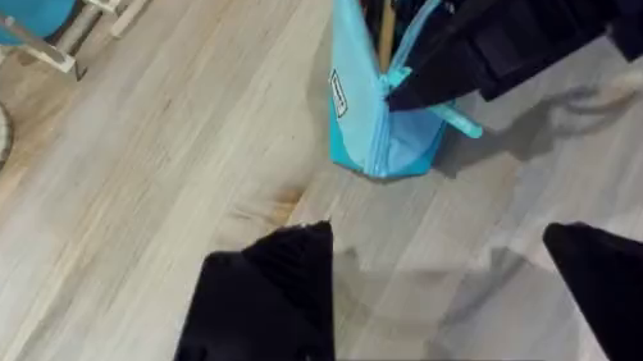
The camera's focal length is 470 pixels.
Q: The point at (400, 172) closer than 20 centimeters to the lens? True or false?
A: false
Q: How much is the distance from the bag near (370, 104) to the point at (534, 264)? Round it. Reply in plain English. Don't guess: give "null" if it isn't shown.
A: roughly 17 centimeters
